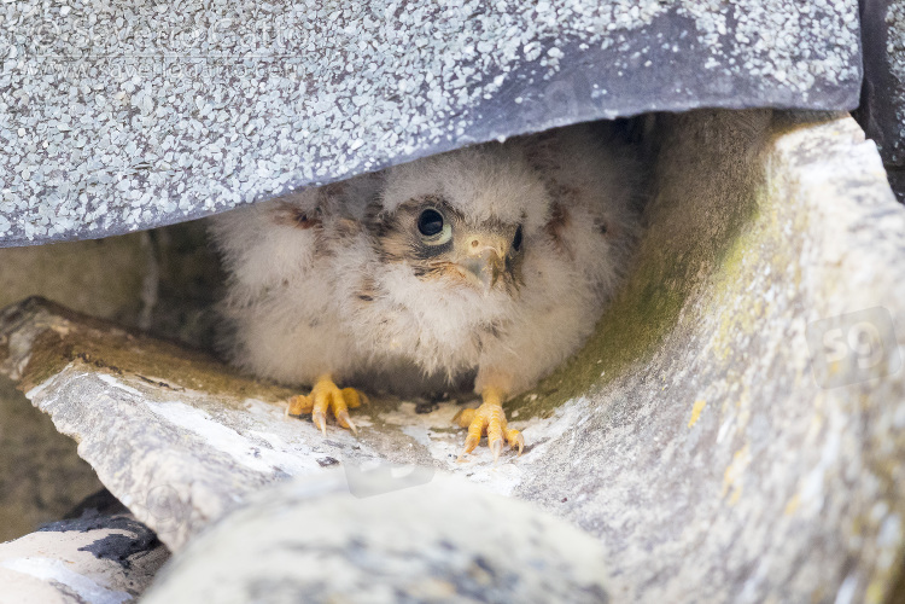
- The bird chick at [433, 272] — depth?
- Around 42.8 cm
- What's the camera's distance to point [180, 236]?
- Around 55.3 cm
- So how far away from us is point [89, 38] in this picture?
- Around 35.9 cm
